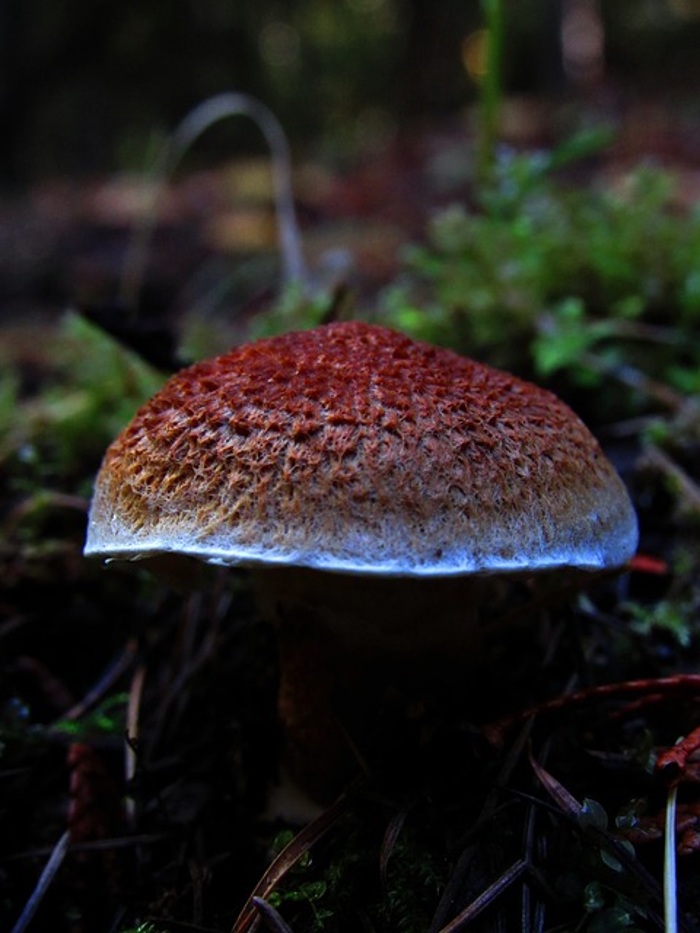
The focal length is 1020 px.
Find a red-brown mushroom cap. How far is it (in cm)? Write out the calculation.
Location: (360, 467)
Endpoints: (107, 454), (619, 480)
Span in pixels = √((619 − 107)² + (480 − 454)²) = 513 px
Actual span ≈ 6.6 cm
Depth = focal length × actual span / span in pixels = 1020 × 6.6 / 513 = 13.1 cm
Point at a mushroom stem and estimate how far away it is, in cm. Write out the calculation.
Location: (359, 661)
Endpoints: (286, 768), (435, 579)
Span in pixels = √((435 − 286)² + (768 − 579)²) = 241 px
Actual span ≈ 3.6 cm
Depth = focal length × actual span / span in pixels = 1020 × 3.6 / 241 = 15.2 cm
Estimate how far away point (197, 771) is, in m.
0.168
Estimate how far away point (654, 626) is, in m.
0.175
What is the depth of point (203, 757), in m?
0.171
